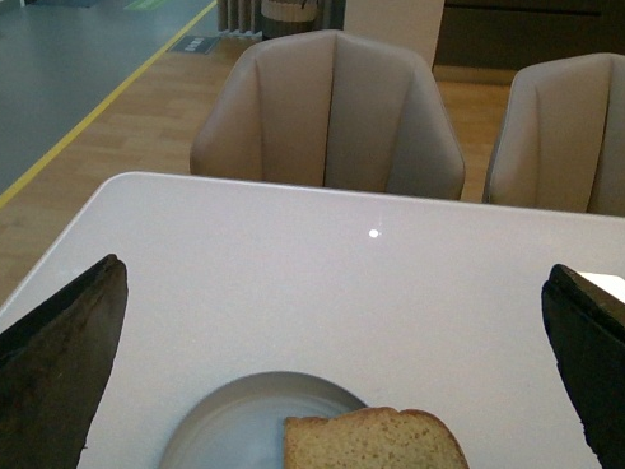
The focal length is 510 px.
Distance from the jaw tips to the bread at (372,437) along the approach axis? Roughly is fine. 17 centimetres
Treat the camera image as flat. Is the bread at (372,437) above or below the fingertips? below
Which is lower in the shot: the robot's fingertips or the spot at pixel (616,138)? the robot's fingertips
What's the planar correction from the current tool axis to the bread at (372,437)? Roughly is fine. right: 6 centimetres, down: 32 centimetres
